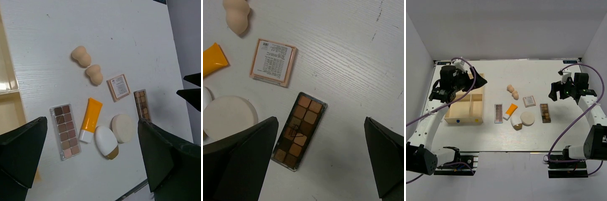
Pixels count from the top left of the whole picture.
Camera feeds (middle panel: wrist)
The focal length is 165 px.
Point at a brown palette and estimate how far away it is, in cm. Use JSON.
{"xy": [299, 130], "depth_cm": 27.8}
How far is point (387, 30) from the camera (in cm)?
26.6
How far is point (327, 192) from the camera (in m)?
0.282
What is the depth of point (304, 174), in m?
0.286
